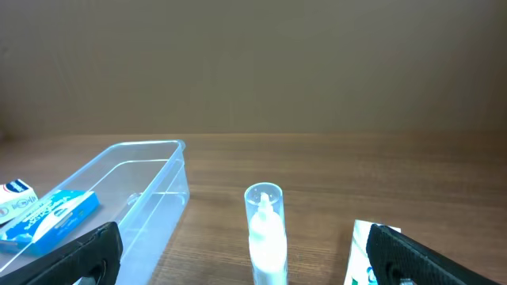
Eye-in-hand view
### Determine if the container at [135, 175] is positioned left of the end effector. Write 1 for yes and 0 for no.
1

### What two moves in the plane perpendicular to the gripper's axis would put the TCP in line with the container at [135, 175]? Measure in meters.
left: 0.197 meters; down: 0.159 meters

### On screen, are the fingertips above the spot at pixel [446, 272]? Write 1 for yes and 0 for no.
1

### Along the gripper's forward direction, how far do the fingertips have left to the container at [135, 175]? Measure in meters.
around 0.294 meters

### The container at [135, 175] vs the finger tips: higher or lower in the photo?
higher

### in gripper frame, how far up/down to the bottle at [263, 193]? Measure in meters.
down: 0.046 meters

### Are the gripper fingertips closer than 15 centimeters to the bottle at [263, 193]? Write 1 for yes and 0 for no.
1

